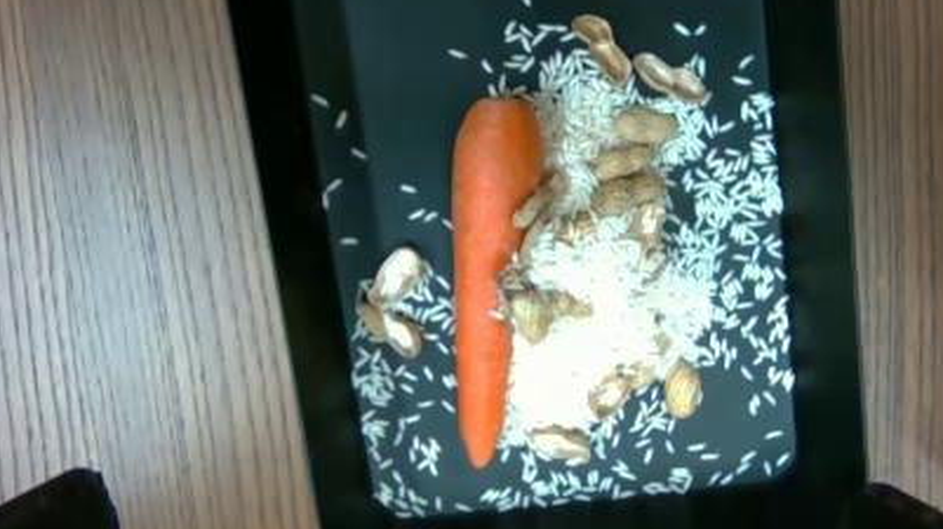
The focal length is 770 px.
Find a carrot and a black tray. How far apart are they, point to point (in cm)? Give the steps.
Carrot: at (502, 144), depth: about 25.4 cm
Black tray: at (756, 525), depth: about 29.0 cm
Offset across the image: about 17.1 cm
Depth offset = 29.0 - 25.4 = 3.6 cm
Distance = sqrt(offset across the image^2 + depth offset^2) = sqrt(17.1^2 + 3.6^2) = 17.5 cm
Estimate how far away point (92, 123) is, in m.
0.289
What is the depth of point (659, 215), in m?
0.266
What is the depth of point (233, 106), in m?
0.285
